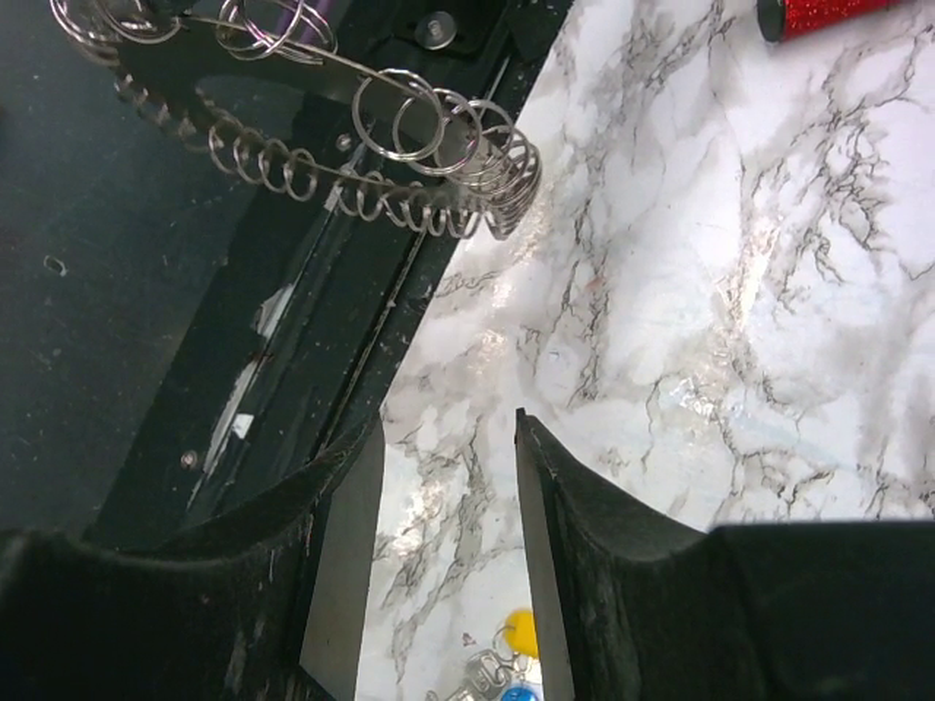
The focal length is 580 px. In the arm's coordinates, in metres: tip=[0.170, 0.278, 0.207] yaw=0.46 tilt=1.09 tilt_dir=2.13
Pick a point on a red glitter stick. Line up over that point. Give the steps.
Red glitter stick: pixel (777, 25)
Spot straight below the gripper: (521, 454)
Offset right in the picture ~ 0.161 m
Offset up in the picture ~ 0.245 m
Picture right, in the arm's axes = (cos(yaw), sin(yaw)) = (cos(0.46), sin(0.46)) = (0.896, 0.444)
Picture up, in the arm's axes = (-sin(yaw), cos(yaw)) = (-0.444, 0.896)
Move = offset right * picture right + offset up * picture up = 0.161 * (0.896, 0.444) + 0.245 * (-0.444, 0.896) = (0.035, 0.291) m
Goal = tip + move = (0.170, 0.278) + (0.035, 0.291) = (0.205, 0.569) m
Distance to move = sqrt(0.035**2 + 0.291**2) = 0.293 m
Lined up to begin with (within 0.02 m)? 0.293 >= 0.02, so no
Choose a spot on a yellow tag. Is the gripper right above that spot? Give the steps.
Yellow tag: pixel (520, 624)
Spot straight below the gripper: (521, 454)
Offset right in the picture ~ -0.002 m
Offset up in the picture ~ -0.093 m
Picture right, in the arm's axes = (cos(yaw), sin(yaw)) = (cos(0.46), sin(0.46)) = (0.896, 0.444)
Picture up, in the arm's axes = (-sin(yaw), cos(yaw)) = (-0.444, 0.896)
Move = offset right * picture right + offset up * picture up = -0.002 * (0.896, 0.444) + (-0.093) * (-0.444, 0.896) = (0.040, -0.084) m
Goal = tip + move = (0.170, 0.278) + (0.040, -0.084) = (0.210, 0.194) m
Distance to move = sqrt(0.040**2 + (-0.084)**2) = 0.093 m
Lined up (within 0.02 m)? 0.093 >= 0.02, so no
